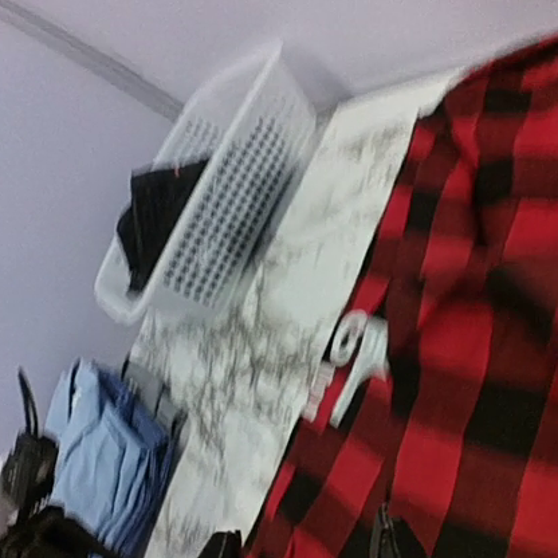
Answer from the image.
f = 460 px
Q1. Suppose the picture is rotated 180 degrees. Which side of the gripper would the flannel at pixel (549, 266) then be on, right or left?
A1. Left

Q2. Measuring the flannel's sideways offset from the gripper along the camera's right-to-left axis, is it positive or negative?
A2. Negative

